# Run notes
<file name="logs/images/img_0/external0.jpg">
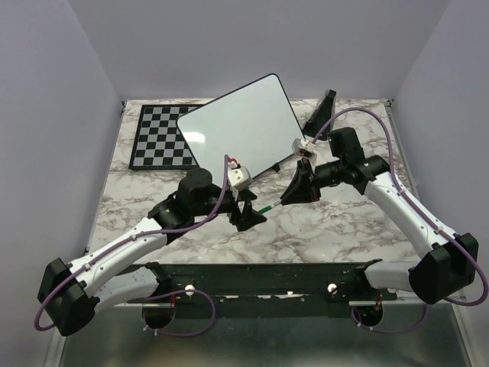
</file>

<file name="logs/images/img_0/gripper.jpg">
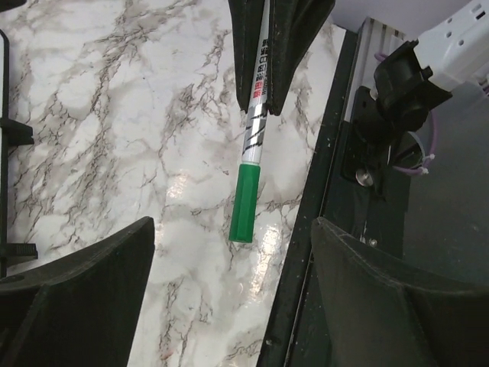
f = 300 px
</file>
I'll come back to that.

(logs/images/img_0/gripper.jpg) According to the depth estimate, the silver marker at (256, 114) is 14.9cm from the camera.
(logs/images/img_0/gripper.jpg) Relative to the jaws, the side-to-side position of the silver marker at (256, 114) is 1.1cm right.
